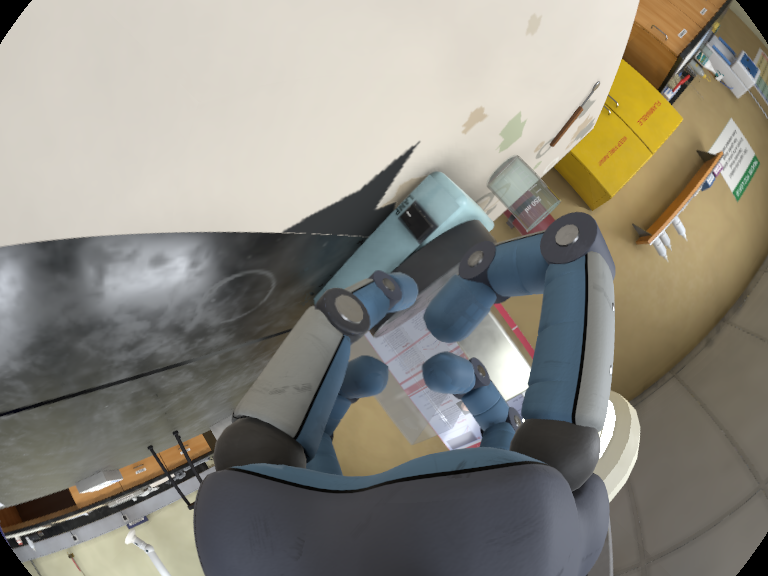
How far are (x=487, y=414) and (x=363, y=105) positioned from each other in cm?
17.4

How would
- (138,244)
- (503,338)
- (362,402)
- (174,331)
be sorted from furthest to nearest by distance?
(362,402)
(503,338)
(174,331)
(138,244)

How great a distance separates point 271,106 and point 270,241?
0.107m

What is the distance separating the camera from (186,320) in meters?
0.189

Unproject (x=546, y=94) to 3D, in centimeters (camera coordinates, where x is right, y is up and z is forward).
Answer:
(18.9, 22.5, 22.3)

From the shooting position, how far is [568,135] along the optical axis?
41.0 cm

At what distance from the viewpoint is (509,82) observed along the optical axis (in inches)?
6.89

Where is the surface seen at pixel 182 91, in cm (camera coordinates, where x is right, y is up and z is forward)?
(-7.6, 7.4, 6.4)

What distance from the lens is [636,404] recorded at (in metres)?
1.239

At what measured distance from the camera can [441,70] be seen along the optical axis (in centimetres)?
13.3

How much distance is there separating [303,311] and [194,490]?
327.7cm

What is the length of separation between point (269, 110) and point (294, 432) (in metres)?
0.127

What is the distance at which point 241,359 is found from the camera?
0.357m

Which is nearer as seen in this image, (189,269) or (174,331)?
(189,269)

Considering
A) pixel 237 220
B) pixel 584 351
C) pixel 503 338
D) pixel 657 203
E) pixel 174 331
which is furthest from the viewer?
pixel 657 203

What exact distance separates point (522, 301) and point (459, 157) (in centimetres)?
172.6

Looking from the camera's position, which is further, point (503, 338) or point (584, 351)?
point (503, 338)

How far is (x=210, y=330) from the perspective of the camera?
231mm

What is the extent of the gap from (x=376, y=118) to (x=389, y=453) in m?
2.926

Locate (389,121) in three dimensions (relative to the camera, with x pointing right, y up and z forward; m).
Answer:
(0.004, 0.107, 0.154)

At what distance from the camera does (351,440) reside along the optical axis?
2687 millimetres

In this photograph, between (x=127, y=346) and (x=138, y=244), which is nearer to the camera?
(x=138, y=244)

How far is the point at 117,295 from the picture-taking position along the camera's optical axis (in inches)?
4.43
